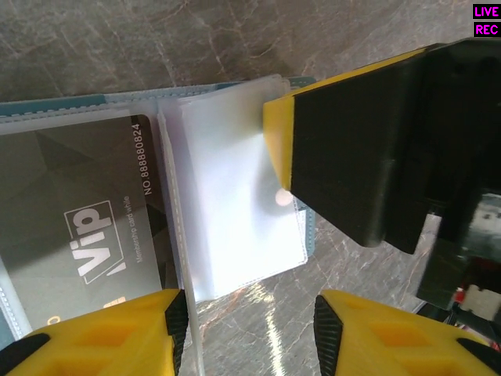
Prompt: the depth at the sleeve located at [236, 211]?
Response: 14.1 cm

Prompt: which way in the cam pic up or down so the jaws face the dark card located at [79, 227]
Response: Up

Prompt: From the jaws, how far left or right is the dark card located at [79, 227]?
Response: 6.0 cm left

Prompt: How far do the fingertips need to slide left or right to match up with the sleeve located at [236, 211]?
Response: 0.7 cm left

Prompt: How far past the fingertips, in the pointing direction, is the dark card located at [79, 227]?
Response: 2.1 cm

